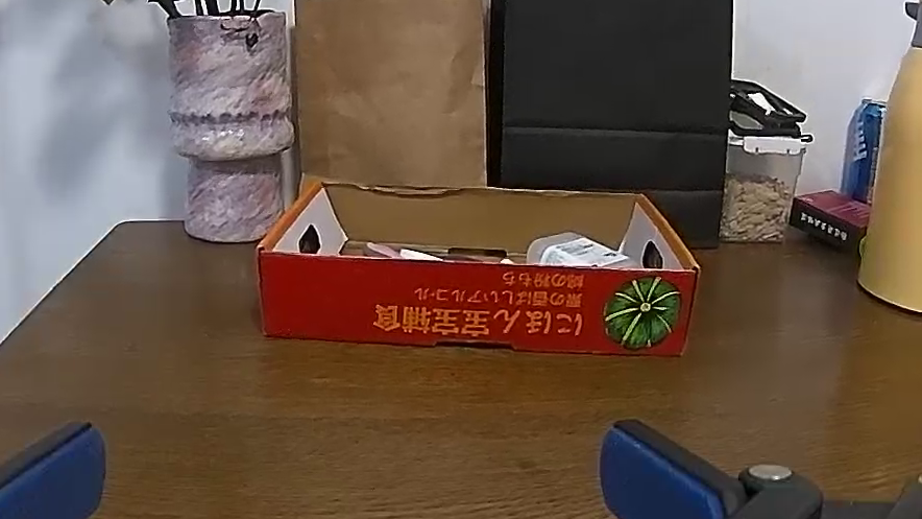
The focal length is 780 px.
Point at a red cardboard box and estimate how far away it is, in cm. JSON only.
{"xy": [475, 317], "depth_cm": 55.3}
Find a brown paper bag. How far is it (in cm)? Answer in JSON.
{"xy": [391, 88], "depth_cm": 80.0}
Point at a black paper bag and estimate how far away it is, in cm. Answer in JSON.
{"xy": [610, 83], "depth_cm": 74.7}
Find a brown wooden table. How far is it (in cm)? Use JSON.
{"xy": [360, 458], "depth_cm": 42.7}
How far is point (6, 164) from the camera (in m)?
0.904
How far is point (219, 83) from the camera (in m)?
0.742
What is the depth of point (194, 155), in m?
0.768
